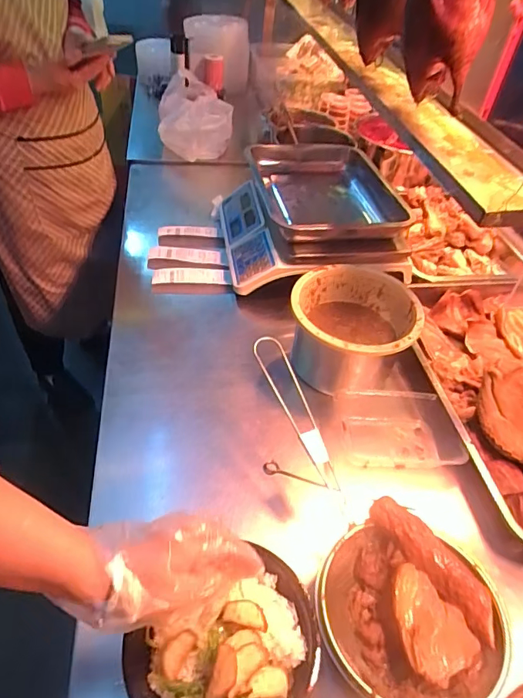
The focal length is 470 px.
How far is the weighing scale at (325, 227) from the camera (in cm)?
97.0
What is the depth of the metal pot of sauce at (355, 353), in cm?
73.7
